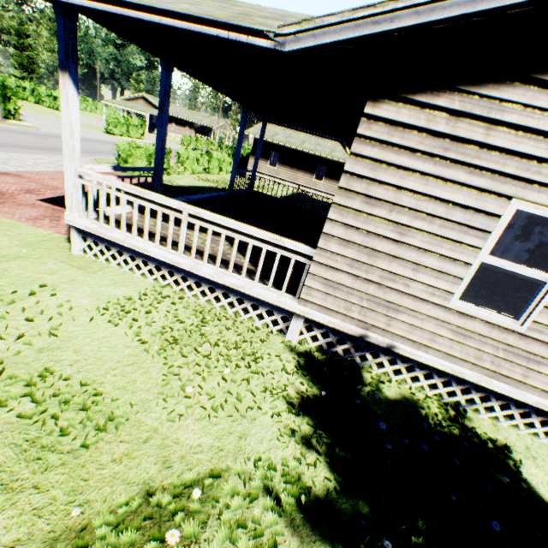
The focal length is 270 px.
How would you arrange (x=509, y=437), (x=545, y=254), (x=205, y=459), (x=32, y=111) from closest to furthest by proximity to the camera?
(x=205, y=459), (x=509, y=437), (x=545, y=254), (x=32, y=111)

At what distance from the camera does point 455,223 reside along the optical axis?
367 centimetres

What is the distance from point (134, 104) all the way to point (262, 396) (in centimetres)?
6639

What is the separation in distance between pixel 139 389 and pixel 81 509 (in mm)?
1249

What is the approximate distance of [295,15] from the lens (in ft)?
21.9

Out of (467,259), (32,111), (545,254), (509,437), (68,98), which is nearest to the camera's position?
(467,259)

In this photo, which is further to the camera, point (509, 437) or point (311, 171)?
point (311, 171)

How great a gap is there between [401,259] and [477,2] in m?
2.74

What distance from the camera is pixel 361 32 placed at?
2883mm

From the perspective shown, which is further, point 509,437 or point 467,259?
point 509,437

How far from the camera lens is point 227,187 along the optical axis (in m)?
18.9

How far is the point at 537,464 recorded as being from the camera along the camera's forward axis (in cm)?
398

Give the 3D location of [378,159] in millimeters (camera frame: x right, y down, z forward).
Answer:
(1399, -1537, 3684)

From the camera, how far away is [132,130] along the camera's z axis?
125ft

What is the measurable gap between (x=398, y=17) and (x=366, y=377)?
4800 mm

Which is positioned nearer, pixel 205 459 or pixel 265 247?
pixel 205 459

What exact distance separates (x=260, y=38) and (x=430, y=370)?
17.4 ft

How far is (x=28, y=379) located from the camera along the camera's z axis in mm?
2990

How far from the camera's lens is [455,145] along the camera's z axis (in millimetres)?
3395

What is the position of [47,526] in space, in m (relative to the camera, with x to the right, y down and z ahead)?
(-1.75, 1.94, 2.11)

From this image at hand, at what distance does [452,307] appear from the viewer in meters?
4.04

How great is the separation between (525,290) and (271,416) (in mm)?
11994

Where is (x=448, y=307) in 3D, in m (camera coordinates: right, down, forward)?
(2.58, 0.50, 4.06)
